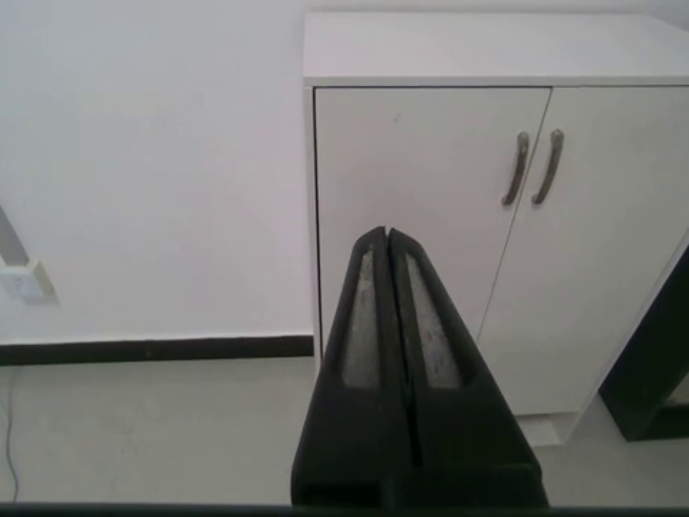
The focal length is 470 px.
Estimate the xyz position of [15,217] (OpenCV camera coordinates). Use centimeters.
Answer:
(-55.8, -6.9, 79.2)

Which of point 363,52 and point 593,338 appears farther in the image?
point 593,338

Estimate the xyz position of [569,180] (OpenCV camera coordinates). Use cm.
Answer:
(24.8, -8.6, 51.4)

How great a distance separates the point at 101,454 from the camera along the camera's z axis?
89.4 centimetres

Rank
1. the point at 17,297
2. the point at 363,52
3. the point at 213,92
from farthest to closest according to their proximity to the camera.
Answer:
the point at 17,297 > the point at 213,92 > the point at 363,52

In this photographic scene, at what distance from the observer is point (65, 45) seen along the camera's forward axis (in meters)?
0.633

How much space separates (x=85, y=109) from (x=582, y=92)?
655 mm

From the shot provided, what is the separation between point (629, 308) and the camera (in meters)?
0.656

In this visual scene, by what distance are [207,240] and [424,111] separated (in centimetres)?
52.3

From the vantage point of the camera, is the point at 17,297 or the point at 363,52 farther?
the point at 17,297

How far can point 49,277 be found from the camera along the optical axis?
0.880 meters

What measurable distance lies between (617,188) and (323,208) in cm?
33.4

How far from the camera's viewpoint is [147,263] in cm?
87.1

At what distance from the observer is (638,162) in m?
0.507

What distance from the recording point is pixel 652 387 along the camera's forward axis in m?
0.821

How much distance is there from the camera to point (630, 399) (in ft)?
2.911

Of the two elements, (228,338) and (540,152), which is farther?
(228,338)

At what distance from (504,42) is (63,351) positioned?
3.306ft

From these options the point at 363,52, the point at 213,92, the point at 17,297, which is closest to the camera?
the point at 363,52

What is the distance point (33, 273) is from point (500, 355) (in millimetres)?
821

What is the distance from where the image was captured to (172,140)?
0.723 m

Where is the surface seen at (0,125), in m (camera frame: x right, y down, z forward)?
(-0.509, -0.196, 0.694)

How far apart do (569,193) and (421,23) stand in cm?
27.2
